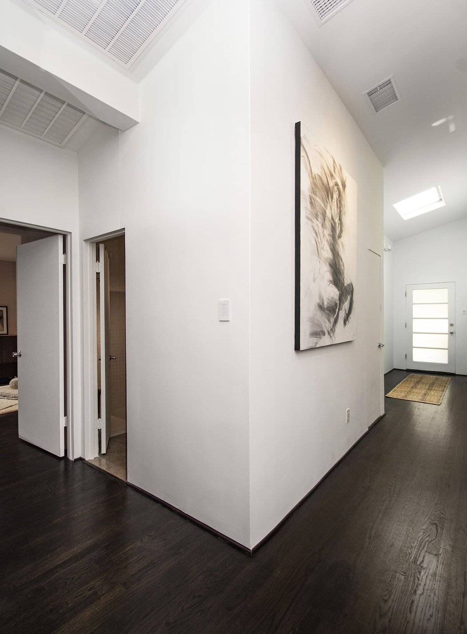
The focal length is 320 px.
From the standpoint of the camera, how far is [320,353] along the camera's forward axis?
2.47 m

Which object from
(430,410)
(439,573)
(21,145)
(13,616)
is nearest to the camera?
(13,616)

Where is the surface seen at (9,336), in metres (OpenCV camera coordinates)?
(-4.91, 0.44, 7.04)

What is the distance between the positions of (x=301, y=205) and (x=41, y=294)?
104 inches

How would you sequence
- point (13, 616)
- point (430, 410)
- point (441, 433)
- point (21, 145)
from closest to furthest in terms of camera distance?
1. point (13, 616)
2. point (21, 145)
3. point (441, 433)
4. point (430, 410)

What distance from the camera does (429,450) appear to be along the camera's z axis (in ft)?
10.5

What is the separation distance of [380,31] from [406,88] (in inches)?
30.3

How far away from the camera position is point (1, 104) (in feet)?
7.74

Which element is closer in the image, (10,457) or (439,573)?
(439,573)

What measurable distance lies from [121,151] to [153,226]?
0.80 meters

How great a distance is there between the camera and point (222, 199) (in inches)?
72.4

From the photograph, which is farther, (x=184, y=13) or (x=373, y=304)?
(x=373, y=304)

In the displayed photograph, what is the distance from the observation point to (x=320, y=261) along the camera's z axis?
2367 millimetres

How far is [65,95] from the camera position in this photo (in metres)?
2.19

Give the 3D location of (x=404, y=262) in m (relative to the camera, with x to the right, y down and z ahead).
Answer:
(4.24, -1.34, 7.98)

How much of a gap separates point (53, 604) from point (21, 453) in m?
2.03

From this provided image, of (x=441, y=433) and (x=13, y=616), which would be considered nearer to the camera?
(x=13, y=616)

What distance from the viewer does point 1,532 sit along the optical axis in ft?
6.46

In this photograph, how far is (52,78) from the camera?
2012 millimetres

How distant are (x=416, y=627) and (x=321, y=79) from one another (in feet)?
11.1

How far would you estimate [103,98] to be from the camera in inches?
86.4

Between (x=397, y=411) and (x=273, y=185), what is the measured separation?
396 cm

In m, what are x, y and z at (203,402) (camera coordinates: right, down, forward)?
(-0.18, 0.52, 1.96)
